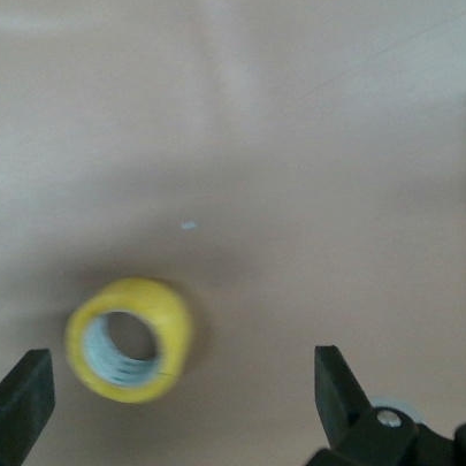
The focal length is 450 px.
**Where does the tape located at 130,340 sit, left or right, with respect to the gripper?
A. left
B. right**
A. left

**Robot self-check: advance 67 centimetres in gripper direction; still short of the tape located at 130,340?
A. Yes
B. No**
B. No

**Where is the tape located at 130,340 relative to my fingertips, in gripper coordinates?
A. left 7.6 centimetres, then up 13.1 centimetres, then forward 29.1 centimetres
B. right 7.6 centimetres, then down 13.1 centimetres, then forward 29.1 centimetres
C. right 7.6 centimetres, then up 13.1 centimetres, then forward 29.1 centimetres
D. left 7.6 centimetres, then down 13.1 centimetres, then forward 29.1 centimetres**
D. left 7.6 centimetres, then down 13.1 centimetres, then forward 29.1 centimetres

